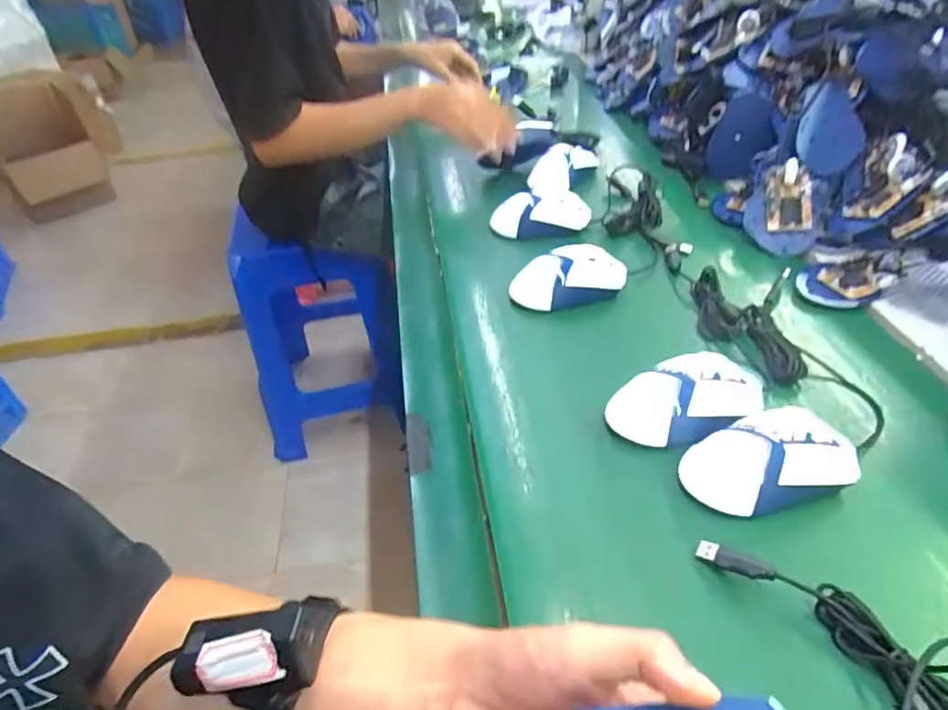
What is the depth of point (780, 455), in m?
0.39
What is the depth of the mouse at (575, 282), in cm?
60.3
